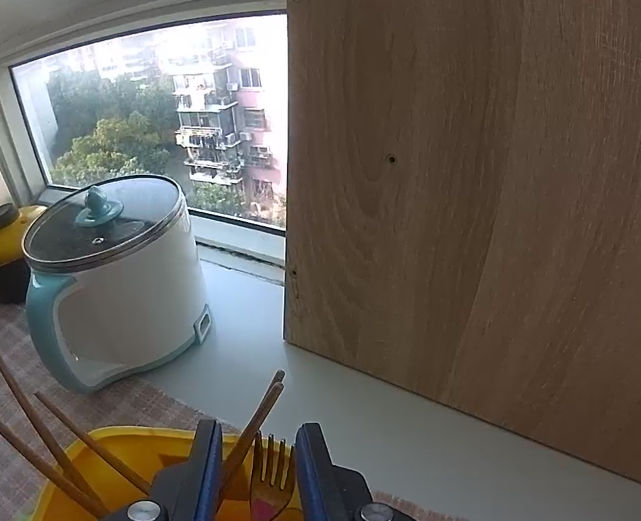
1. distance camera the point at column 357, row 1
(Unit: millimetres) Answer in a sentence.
The point at column 357, row 1 is at a depth of 264 mm.
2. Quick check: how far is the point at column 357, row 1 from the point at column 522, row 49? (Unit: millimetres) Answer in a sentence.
Going straight from the point at column 357, row 1 to the point at column 522, row 49 covers 117 mm.
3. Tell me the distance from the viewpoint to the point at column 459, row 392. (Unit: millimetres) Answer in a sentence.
The photo places the point at column 459, row 392 at a depth of 358 mm.
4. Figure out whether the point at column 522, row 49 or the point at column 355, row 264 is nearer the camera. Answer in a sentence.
The point at column 355, row 264 and the point at column 522, row 49 differ in depth, and the closer of them is the point at column 522, row 49.
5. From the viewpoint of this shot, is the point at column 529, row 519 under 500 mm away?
yep
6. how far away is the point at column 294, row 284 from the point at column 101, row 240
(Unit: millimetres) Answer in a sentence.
The distance from the point at column 101, row 240 to the point at column 294, row 284 is 183 mm.
